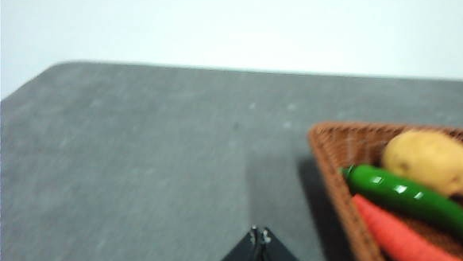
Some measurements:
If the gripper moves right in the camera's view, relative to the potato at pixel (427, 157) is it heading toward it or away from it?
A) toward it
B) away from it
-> A
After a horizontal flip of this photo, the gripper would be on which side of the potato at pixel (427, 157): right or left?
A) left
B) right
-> B
